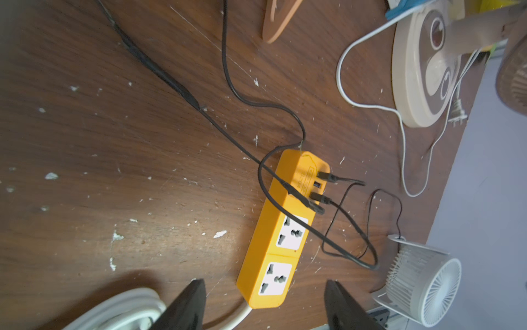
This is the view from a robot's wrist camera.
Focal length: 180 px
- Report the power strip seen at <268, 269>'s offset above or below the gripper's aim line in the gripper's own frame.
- The gripper should go 7.6 cm down.
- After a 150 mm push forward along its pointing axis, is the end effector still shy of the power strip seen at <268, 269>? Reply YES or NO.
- NO
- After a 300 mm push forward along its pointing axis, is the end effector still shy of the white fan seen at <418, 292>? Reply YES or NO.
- NO
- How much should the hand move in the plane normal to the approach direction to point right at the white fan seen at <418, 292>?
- Move 25.7 cm to the right and 21.0 cm down.
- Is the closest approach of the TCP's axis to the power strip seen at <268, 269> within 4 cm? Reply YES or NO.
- NO
